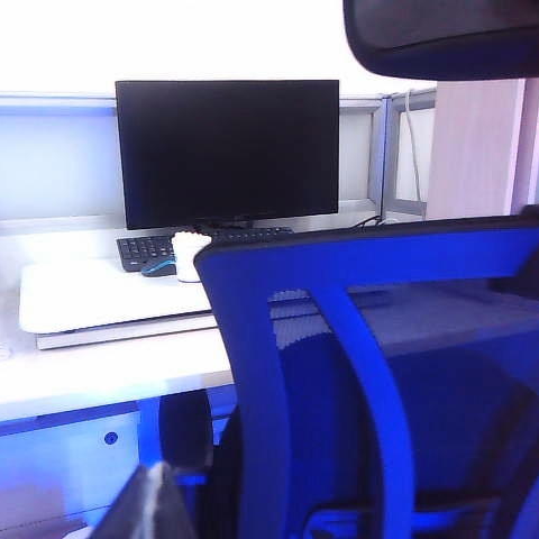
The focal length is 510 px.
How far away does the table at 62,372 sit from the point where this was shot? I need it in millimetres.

761 millimetres.

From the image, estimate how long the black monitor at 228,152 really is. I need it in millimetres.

521 millimetres.

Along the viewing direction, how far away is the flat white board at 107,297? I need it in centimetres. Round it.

96 centimetres.

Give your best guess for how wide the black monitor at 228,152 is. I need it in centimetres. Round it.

31 centimetres.

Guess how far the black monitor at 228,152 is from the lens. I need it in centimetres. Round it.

115 centimetres.

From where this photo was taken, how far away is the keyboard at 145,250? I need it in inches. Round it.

48 inches.

